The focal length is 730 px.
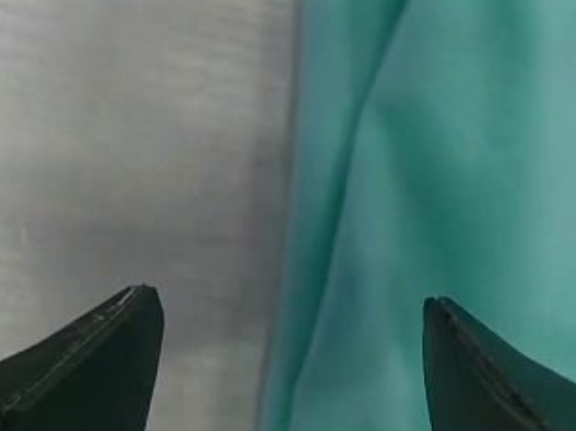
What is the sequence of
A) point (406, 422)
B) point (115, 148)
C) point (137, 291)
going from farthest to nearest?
point (406, 422) > point (115, 148) > point (137, 291)

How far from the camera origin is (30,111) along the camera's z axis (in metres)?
0.16

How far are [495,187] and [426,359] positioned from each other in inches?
1.96

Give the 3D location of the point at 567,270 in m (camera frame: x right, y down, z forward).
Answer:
(0.071, 0.014, 0.181)

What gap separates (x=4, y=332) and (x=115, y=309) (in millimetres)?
51

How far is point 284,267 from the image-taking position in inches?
7.02

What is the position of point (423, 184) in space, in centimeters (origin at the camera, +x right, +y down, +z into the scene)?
(3.2, -0.7, 17.3)

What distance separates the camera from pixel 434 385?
0.14 meters

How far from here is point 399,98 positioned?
168mm

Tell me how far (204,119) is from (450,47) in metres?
0.06

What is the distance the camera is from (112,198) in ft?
0.55

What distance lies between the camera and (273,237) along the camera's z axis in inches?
6.98

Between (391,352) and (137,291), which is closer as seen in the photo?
(137,291)

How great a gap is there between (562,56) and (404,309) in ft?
0.23

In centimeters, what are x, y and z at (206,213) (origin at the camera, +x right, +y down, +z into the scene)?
(-1.9, 0.0, 17.2)

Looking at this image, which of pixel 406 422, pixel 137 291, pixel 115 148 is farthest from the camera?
pixel 406 422

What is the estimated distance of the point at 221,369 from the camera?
7.18 inches

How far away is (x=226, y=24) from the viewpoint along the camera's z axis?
163 millimetres

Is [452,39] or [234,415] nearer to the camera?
[452,39]

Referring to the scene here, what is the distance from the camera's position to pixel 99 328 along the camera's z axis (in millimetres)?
119

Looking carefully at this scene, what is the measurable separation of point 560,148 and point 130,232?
103 mm

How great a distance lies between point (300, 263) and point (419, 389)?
0.04m

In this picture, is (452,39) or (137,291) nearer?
(137,291)
